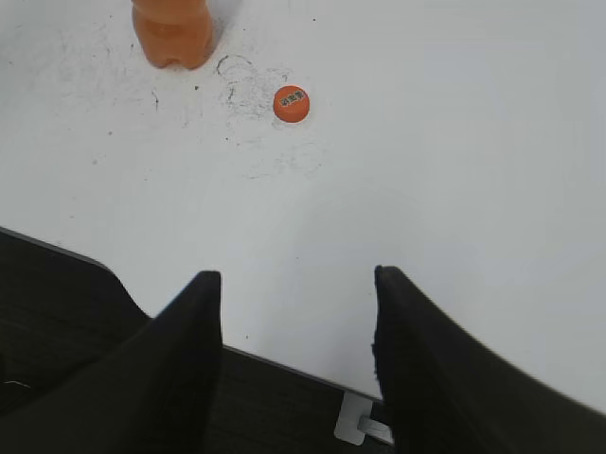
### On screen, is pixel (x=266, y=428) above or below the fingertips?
below

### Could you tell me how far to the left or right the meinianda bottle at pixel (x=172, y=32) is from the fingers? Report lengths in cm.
left 9.0 cm

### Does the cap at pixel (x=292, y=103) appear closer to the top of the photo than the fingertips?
yes

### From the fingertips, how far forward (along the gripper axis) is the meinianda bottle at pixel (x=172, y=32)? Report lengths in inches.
approximately 10.8 in

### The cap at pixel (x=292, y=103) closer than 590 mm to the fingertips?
yes

